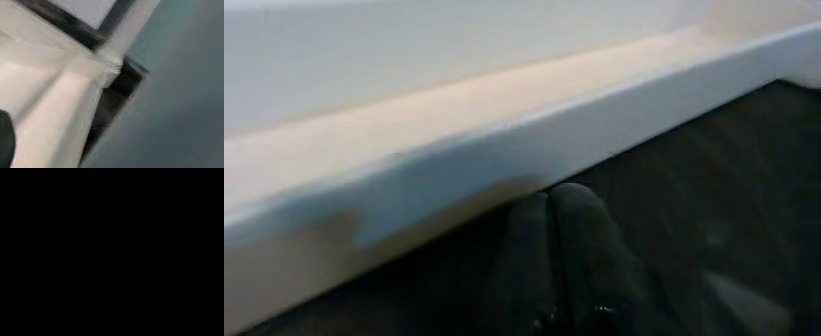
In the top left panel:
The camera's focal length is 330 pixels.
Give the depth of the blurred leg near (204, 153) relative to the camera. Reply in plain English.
It's 7 cm away.
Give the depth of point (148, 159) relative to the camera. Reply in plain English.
It's 7 cm away.
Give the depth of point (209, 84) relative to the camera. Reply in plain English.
It's 7 cm away.
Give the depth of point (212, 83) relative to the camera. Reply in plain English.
It's 7 cm away.
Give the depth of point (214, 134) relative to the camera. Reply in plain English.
It's 7 cm away.
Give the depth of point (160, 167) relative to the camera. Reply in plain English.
It's 7 cm away.
